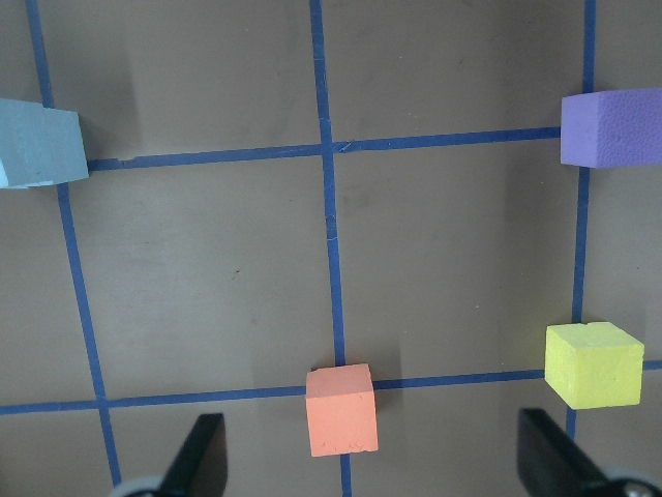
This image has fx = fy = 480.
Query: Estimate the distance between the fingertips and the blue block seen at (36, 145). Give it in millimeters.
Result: Roughly 344 millimeters.
